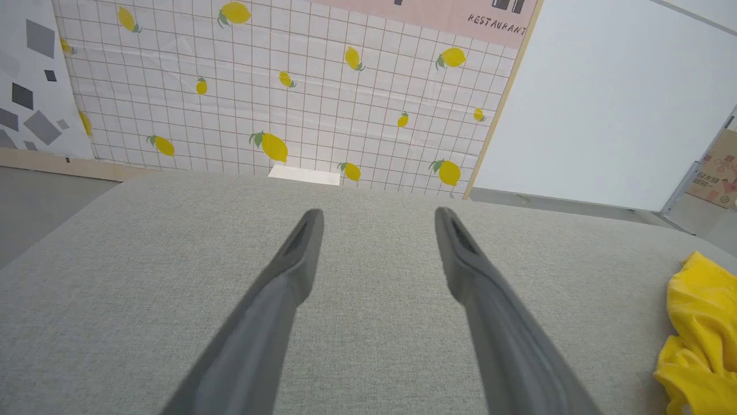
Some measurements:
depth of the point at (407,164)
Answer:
96.4 centimeters.
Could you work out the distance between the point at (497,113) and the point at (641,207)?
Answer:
112.7 centimeters.
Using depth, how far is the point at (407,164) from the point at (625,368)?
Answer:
78.5 centimeters.
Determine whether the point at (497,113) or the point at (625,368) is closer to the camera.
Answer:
The point at (625,368).
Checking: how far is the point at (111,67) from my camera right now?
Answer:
74.8 centimeters.
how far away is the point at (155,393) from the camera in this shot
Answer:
16.2 centimeters.
